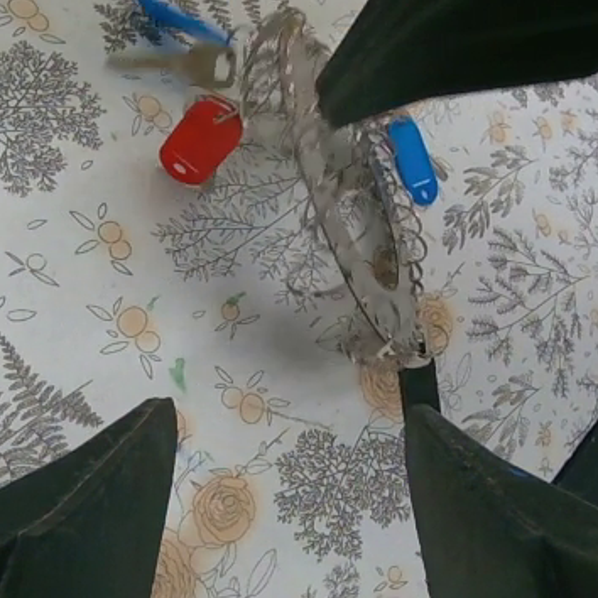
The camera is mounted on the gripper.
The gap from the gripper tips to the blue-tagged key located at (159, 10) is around 9 inches.
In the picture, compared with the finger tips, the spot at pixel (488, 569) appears lower.
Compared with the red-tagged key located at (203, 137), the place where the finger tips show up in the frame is lower.
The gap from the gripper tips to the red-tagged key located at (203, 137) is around 6 inches.
